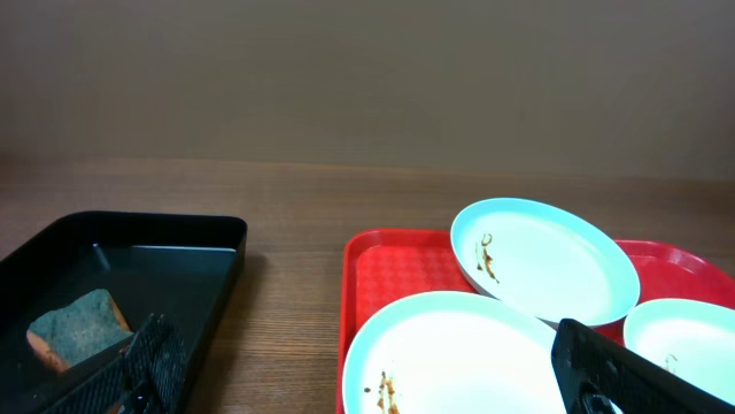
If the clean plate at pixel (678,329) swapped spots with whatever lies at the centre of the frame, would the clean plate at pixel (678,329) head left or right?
Left
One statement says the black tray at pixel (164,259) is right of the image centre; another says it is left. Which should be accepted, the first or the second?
The second
